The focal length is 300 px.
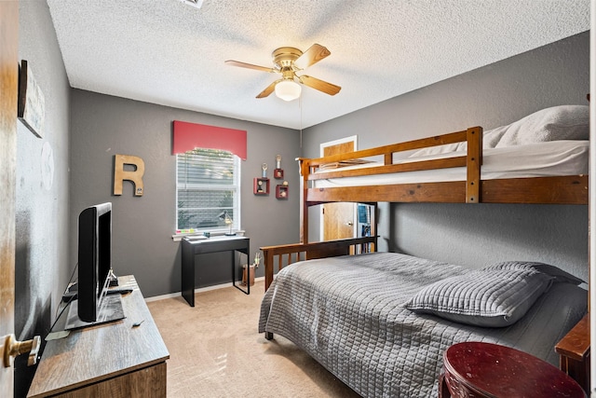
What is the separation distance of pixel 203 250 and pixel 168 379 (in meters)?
1.61

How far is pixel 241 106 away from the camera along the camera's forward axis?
3.57 m

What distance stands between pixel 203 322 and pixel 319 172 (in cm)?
182

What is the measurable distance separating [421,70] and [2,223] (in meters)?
2.89

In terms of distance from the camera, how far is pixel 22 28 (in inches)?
45.2

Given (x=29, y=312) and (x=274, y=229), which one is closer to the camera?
(x=29, y=312)

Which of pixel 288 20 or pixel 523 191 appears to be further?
pixel 288 20

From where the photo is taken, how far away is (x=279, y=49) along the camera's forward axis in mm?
2162

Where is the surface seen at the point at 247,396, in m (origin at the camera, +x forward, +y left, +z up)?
(1.80, 0.31, -1.21)

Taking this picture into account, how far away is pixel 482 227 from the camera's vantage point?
2.60 metres

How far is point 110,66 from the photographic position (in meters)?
2.54

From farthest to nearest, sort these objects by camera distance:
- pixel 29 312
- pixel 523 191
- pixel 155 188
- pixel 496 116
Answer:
pixel 155 188 → pixel 496 116 → pixel 523 191 → pixel 29 312

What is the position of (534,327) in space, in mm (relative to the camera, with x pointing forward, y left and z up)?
(1353, -1082, -589)

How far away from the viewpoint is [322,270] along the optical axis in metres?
2.29

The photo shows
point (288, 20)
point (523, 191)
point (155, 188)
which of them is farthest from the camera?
point (155, 188)

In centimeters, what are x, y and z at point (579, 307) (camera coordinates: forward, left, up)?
(149, -142, -55)

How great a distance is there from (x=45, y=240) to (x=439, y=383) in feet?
6.86

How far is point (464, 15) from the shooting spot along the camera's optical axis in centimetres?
183

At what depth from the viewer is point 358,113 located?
148 inches

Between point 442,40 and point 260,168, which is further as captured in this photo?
point 260,168

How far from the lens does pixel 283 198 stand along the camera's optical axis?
451cm

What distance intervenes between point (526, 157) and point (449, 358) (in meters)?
1.04

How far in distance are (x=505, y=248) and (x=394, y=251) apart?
1120 millimetres
